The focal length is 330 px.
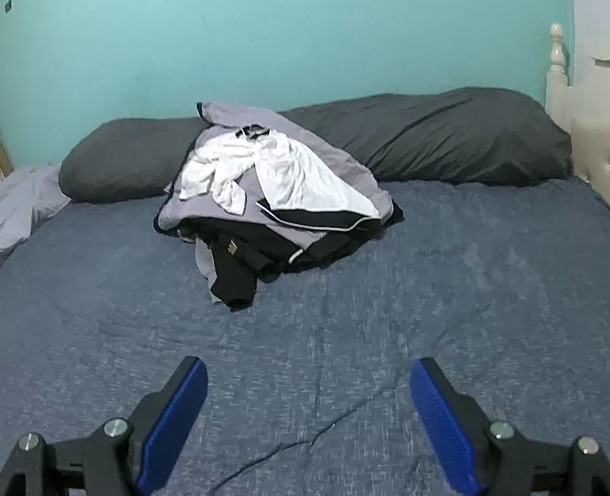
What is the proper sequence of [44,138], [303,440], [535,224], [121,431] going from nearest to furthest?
[121,431], [303,440], [535,224], [44,138]

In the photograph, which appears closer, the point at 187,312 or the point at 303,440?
the point at 303,440

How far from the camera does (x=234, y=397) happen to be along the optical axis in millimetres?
418

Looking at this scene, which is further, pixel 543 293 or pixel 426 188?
pixel 426 188

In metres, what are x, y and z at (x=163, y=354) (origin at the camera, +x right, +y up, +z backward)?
(-0.232, -0.169, -0.484)

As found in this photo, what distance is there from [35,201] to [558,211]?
1793 mm

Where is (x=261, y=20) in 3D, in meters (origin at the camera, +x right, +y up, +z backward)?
(-0.156, 0.812, -0.964)

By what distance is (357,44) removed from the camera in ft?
3.204

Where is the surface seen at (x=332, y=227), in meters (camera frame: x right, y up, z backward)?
(0.055, 0.042, -0.669)

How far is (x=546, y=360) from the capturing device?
0.391 metres

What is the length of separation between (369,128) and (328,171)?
25.6 cm

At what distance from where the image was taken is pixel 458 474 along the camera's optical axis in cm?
6.4

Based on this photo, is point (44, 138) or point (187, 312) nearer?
point (187, 312)

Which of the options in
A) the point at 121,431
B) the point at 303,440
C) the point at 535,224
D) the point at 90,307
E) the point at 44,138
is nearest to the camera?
the point at 121,431

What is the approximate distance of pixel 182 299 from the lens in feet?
1.954

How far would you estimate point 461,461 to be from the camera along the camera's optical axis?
0.065 m

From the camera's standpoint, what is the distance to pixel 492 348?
43.4cm

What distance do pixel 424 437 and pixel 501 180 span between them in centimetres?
80.9

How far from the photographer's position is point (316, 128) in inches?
38.04

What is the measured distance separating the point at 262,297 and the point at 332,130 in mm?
591

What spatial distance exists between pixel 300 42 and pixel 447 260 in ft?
2.909

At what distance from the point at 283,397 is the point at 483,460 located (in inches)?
15.47

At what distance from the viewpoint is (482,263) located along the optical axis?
1.976 ft
